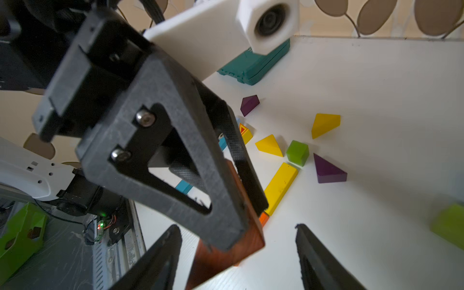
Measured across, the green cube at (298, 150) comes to 1.5 inches.
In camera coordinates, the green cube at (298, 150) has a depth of 11.7 inches.
